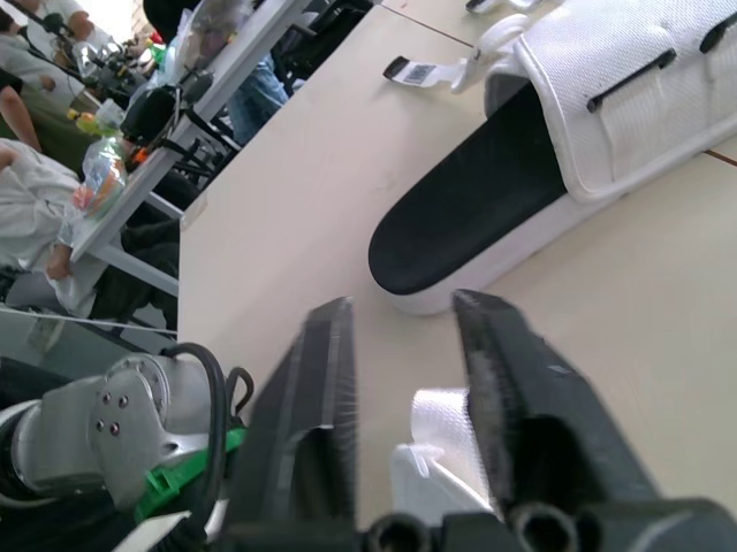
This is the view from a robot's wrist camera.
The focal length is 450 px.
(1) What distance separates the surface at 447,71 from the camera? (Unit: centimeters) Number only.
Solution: 37.0
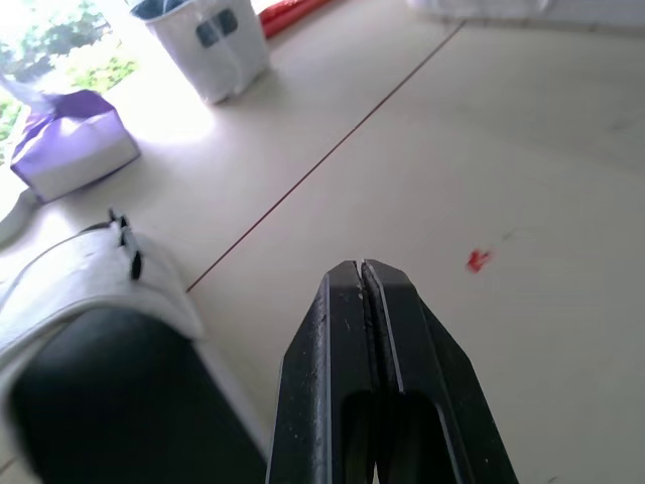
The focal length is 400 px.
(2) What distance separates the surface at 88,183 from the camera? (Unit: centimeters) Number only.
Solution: 38.7
